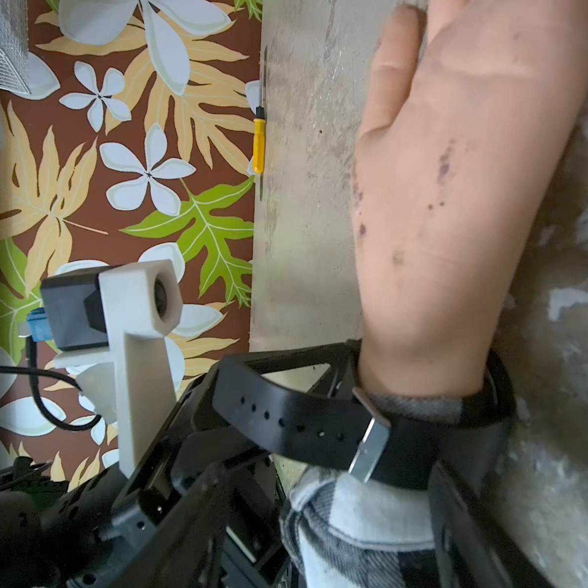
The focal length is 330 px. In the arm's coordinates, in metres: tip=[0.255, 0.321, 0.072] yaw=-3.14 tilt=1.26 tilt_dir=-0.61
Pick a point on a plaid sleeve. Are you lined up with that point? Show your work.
Plaid sleeve: at (355, 529)
Spot straight below the gripper: (387, 471)
Offset right in the image ≈ -0.005 m
Offset up in the image ≈ -0.016 m
Image right, in the arm's axes = (cos(yaw), sin(yaw)) = (cos(-3.14), sin(-3.14)) = (-1.000, -0.002)
Image up, in the arm's axes = (-sin(yaw), cos(yaw)) = (0.002, -1.000)
Move = offset right * image right + offset up * image up = -0.005 * (-1.000, -0.002) + (-0.016) * (0.002, -1.000) = (0.005, 0.016) m
New position = tip + move = (0.255, 0.321) + (0.005, 0.016) = (0.260, 0.337) m
Length of the move = sqrt(0.005^2 + 0.016^2) = 0.017 m
Lined up (within 0.02 m)? 0.017 < 0.02, so yes
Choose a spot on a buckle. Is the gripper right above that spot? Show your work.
Buckle: at (375, 438)
Spot straight below the gripper: (387, 471)
Offset right in the image ≈ 0.002 m
Offset up in the image ≈ 0.010 m
Image right, in the arm's axes = (cos(yaw), sin(yaw)) = (cos(-3.14), sin(-3.14)) = (-1.000, -0.002)
Image up, in the arm's axes = (-sin(yaw), cos(yaw)) = (0.002, -1.000)
Move = offset right * image right + offset up * image up = 0.002 * (-1.000, -0.002) + 0.010 * (0.002, -1.000) = (-0.002, -0.010) m
New position = tip + move = (0.255, 0.321) + (-0.002, -0.010) = (0.253, 0.311) m
Length of the move = sqrt((-0.002)^2 + (-0.010)^2) = 0.010 m
Lined up (within 0.02 m)? 0.010 < 0.02, so yes
